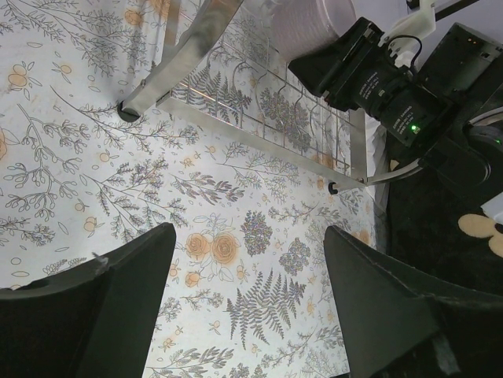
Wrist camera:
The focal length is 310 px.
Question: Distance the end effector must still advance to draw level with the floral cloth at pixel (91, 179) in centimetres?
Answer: 11.6 centimetres forward.

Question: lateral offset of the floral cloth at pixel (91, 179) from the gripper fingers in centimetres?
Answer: Estimate: 15.2 centimetres to the left.

